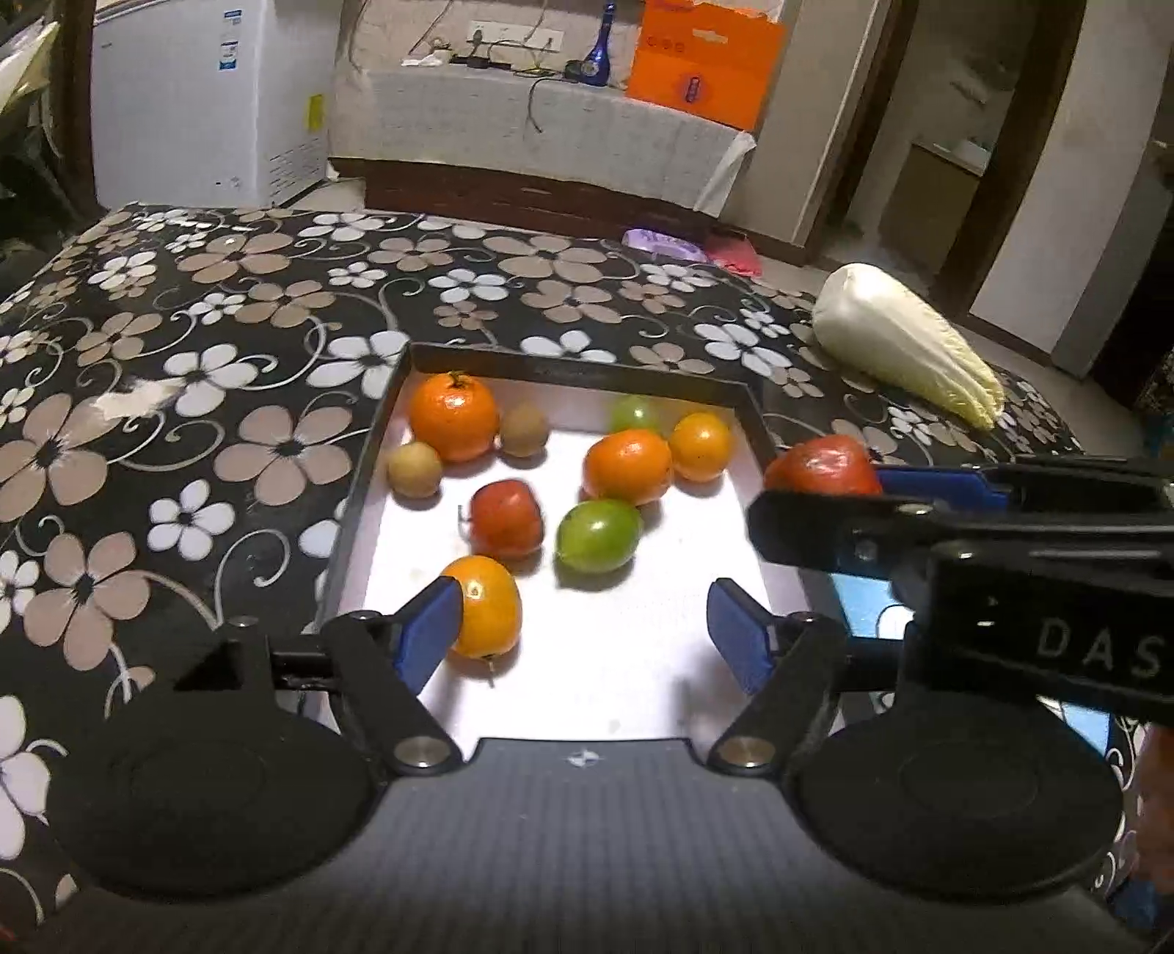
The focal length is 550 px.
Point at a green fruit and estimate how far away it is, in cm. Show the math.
Pixel: (596, 538)
Edges: (556, 536), (639, 536)
Apparent size = 639 − 556 = 83 px
True size ≈ 3.3 cm
Depth = focal length × true size ÷ apparent size = 550 × 3.3 ÷ 83 = 21.9 cm
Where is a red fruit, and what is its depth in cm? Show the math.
Pixel: (507, 528)
Edges: (505, 480), (508, 558)
Apparent size = √((508 − 505)² + (558 − 480)²) = 78 px
True size ≈ 3.0 cm
Depth = focal length × true size ÷ apparent size = 550 × 3.0 ÷ 78 = 21.2 cm
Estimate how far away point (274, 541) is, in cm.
20.2
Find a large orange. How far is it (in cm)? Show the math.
Pixel: (454, 409)
Edges: (419, 388), (492, 444)
Apparent size = √((492 − 419)² + (444 − 388)²) = 92 px
True size ≈ 4.2 cm
Depth = focal length × true size ÷ apparent size = 550 × 4.2 ÷ 92 = 25.1 cm
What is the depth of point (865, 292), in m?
0.38
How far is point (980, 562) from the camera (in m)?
0.07
